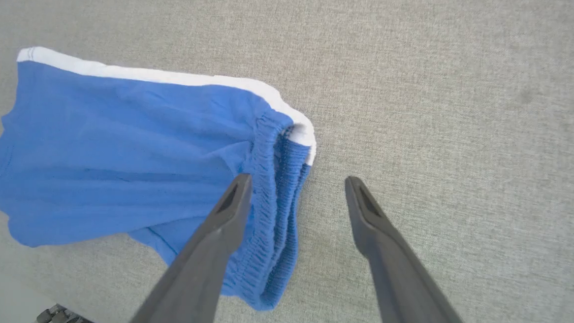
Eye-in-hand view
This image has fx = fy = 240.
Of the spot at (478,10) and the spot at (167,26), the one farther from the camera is the spot at (167,26).
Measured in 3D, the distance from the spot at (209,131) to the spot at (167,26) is 4.7 inches.
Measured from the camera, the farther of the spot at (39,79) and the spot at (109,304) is the spot at (39,79).
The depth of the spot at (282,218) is 5.4 inches.
